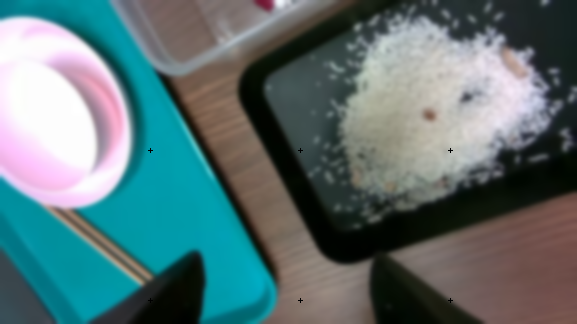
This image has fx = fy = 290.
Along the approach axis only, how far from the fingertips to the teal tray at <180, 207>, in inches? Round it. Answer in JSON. {"result_in": 8}
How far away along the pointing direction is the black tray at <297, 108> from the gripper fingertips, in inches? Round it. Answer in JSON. {"result_in": 7}
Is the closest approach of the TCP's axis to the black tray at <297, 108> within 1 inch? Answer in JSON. {"result": true}
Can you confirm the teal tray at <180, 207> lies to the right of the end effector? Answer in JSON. {"result": false}
